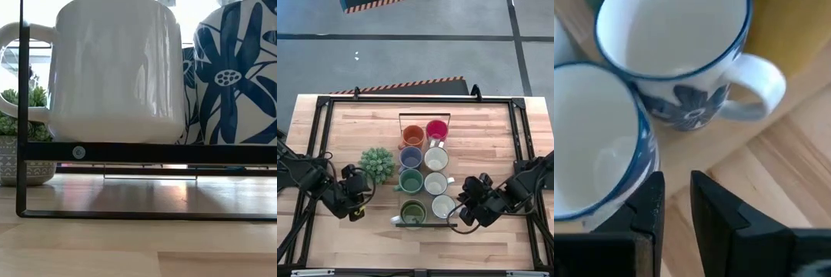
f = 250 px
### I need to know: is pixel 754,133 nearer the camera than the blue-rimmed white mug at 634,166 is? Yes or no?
No.

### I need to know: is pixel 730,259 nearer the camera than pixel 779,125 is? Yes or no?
Yes.

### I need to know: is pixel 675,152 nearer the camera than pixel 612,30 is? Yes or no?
No.

